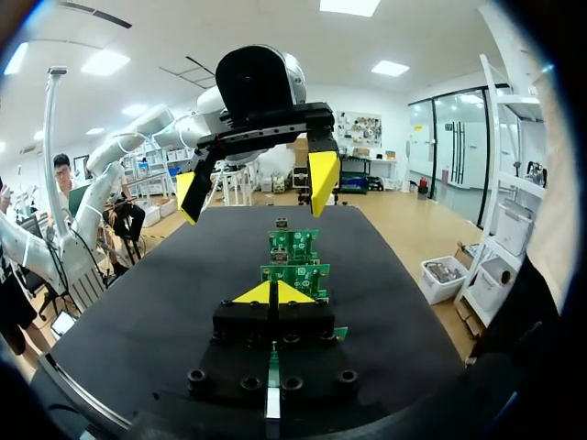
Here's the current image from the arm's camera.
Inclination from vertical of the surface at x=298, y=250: 5°
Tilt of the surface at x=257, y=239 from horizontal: 0°
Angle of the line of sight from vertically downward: 69°
